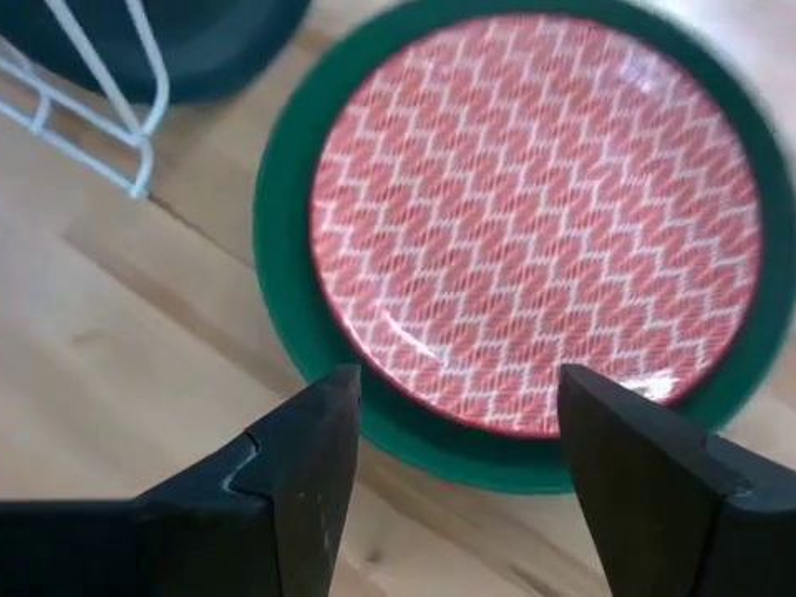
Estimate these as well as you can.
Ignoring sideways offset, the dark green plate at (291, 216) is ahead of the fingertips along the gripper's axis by 15 centimeters.
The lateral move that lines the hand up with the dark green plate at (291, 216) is 7 centimeters to the left.
